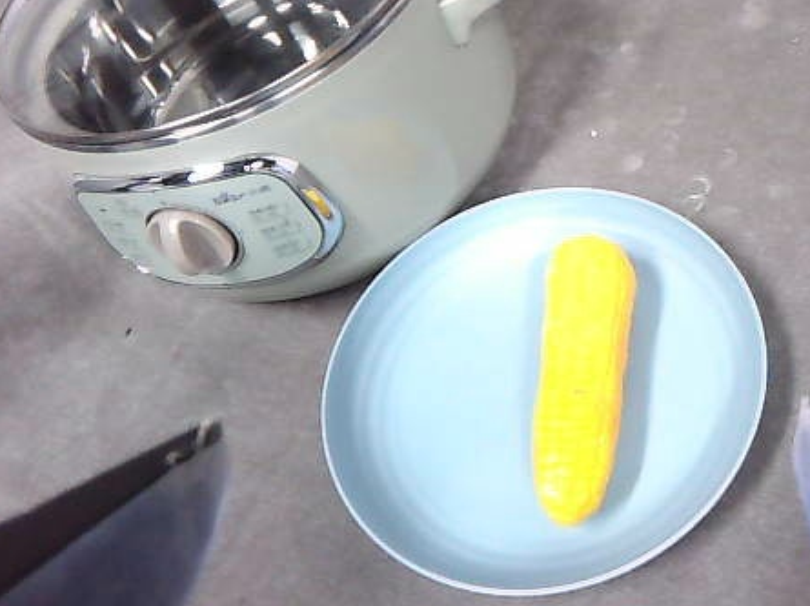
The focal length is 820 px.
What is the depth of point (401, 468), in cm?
37.0
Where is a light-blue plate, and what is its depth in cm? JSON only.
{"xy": [415, 395], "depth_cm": 39.2}
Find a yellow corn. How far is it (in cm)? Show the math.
Position in the image: (585, 375)
Edge pixels: (568, 525), (596, 236)
Span in the image = √((596 − 568)² + (525 − 236)²) = 290 px
True span ≈ 12.9 cm
Depth = focal length × true span ÷ span in the image = 820 × 12.9 ÷ 290 = 36.5 cm
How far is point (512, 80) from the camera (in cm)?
45.2
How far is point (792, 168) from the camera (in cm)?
42.1
